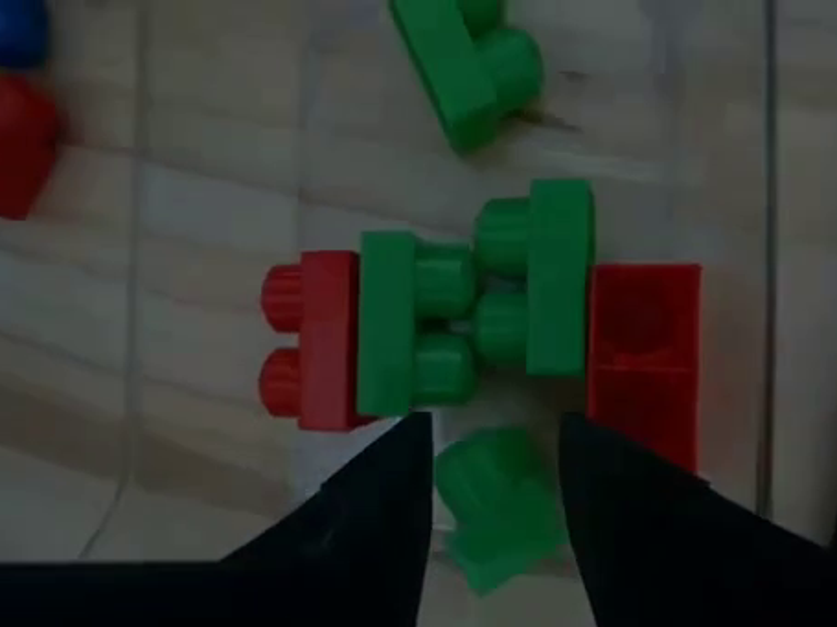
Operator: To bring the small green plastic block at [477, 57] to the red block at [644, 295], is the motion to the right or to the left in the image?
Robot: Right
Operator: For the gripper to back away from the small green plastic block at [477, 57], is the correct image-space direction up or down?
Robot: Down
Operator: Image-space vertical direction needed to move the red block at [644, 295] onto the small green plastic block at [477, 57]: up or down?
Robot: Up
